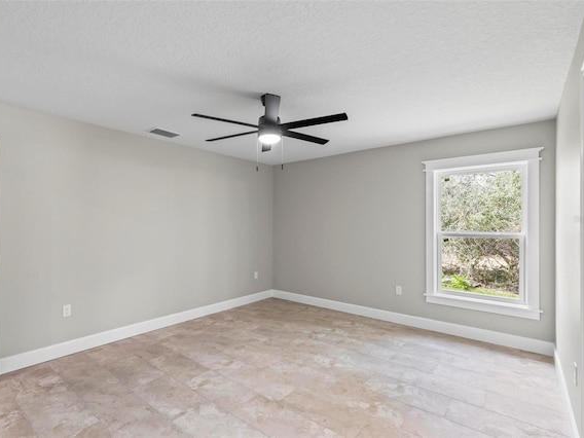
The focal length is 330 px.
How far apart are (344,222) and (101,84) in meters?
3.69

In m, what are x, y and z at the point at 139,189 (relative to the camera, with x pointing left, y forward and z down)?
(1.95, 4.09, -0.37)

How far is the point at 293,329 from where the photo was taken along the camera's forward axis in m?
4.26

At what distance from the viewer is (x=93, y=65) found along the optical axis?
7.47ft

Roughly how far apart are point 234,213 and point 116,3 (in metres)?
3.95

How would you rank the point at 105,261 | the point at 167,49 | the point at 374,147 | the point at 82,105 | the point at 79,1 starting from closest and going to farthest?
the point at 79,1
the point at 167,49
the point at 82,105
the point at 105,261
the point at 374,147

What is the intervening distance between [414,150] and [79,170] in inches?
163

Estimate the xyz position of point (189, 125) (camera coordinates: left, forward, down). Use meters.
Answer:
(1.18, 3.70, -1.07)

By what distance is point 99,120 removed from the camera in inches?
139

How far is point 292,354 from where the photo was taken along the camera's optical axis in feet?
11.4

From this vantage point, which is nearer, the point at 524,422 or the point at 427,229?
the point at 524,422

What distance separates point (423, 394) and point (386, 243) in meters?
2.33

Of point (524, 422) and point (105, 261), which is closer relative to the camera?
point (524, 422)

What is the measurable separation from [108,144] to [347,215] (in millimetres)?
3431

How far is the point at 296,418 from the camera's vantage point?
7.65ft

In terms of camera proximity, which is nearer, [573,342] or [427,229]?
[573,342]

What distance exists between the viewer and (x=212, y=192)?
5.06 meters

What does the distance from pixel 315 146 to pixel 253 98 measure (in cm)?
185

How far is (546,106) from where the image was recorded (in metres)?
3.17

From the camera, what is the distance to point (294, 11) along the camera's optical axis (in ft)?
5.66

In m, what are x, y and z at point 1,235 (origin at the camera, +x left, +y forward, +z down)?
(2.73, 2.97, 0.16)

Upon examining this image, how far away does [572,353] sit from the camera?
2278 mm

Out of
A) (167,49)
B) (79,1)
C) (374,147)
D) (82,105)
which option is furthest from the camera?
(374,147)
